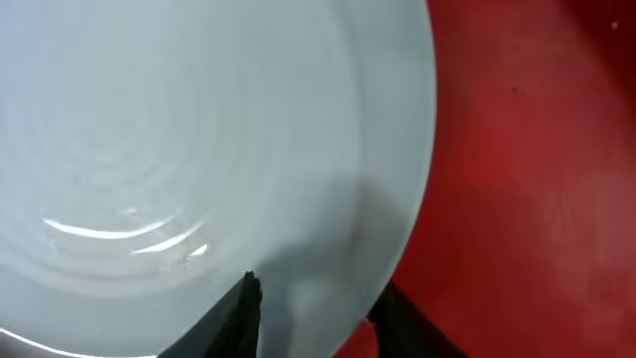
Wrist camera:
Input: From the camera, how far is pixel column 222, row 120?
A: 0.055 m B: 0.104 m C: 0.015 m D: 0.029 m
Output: B
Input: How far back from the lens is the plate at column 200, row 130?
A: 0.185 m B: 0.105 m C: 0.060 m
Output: B
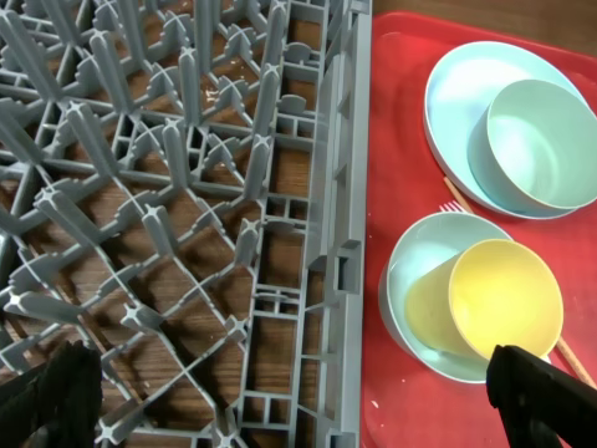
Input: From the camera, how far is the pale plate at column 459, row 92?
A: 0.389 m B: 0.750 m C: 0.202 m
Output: A
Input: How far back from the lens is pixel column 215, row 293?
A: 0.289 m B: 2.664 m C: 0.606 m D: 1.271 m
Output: A
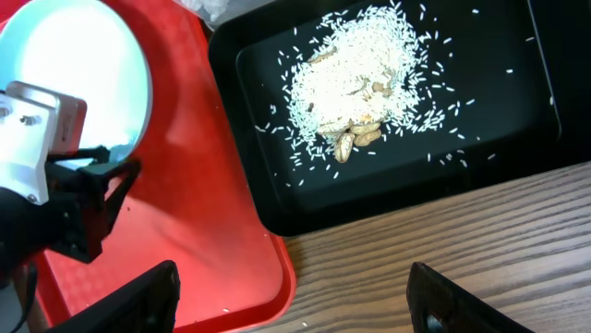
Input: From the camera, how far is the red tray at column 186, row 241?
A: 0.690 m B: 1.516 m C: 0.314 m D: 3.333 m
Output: C
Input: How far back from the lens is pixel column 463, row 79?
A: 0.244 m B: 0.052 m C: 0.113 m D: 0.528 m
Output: A
